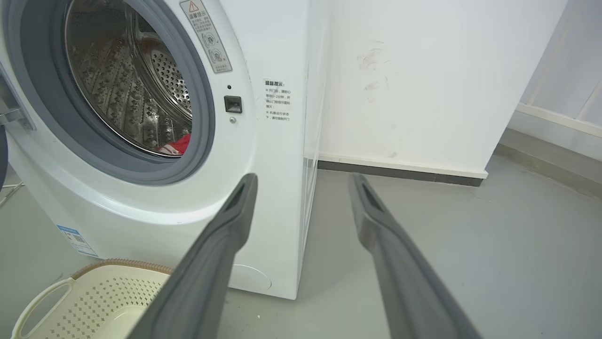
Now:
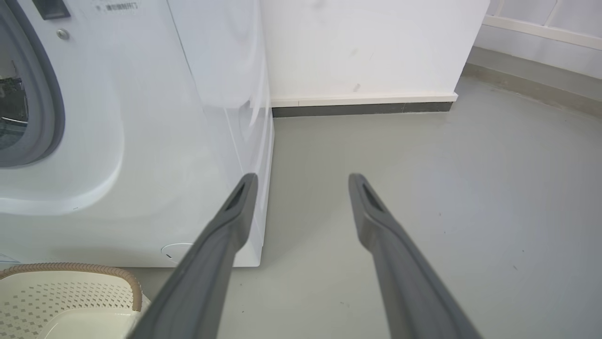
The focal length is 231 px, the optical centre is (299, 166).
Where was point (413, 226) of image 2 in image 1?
hidden
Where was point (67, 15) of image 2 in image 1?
[240, 111]
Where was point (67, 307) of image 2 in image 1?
[131, 302]
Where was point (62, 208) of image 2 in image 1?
[168, 220]
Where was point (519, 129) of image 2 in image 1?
[548, 214]
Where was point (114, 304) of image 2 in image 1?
hidden
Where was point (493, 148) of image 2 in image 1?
[520, 228]
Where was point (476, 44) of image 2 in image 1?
[510, 127]
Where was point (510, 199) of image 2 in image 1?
[533, 280]
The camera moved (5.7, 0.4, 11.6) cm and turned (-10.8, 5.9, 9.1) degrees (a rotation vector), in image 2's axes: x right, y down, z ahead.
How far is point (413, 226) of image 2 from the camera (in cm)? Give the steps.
Match in image 1: hidden, so can't triangulate
Depth by eye: about 55.9 cm
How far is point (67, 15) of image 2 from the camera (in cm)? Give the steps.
Match in image 1: (240, 111)
Lens distortion: too large to triangulate
Depth by eye: about 17.0 cm
